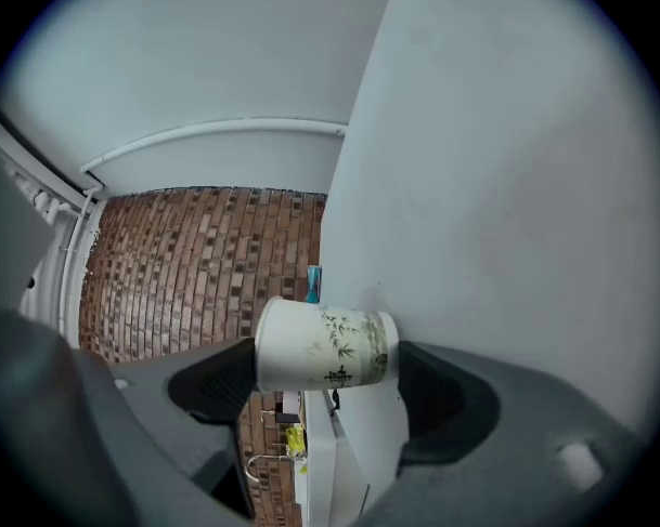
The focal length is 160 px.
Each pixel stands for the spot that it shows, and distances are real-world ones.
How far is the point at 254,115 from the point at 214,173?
433 millimetres

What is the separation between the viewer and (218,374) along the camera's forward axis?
0.159ft

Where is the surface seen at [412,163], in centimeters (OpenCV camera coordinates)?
(6.3, -7.5, 10.6)

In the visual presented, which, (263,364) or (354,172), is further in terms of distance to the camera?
(354,172)

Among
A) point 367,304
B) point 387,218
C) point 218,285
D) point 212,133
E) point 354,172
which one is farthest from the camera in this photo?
point 218,285

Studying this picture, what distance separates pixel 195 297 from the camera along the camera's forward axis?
2.083 feet

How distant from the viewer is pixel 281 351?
0.077 meters

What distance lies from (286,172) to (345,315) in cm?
81.6

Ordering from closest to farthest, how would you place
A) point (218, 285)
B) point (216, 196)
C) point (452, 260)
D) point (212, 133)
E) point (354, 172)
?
1. point (452, 260)
2. point (354, 172)
3. point (212, 133)
4. point (218, 285)
5. point (216, 196)

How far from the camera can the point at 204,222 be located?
2.378 ft

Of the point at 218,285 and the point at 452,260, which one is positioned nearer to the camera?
the point at 452,260

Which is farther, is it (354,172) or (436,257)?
(354,172)

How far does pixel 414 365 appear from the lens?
0.222ft

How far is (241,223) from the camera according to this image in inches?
29.99

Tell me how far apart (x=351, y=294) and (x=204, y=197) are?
100.0cm

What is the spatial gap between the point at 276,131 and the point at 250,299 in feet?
2.301

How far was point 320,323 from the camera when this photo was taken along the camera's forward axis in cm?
9.0

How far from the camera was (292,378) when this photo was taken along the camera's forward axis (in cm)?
7.7

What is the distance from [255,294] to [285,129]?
68.6 centimetres

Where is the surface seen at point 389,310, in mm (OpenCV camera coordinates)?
(49, 39, 130)

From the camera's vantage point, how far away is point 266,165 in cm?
67.0

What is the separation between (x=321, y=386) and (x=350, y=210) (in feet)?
0.833

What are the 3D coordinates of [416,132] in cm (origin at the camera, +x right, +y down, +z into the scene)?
(6.7, -9.9, 9.7)
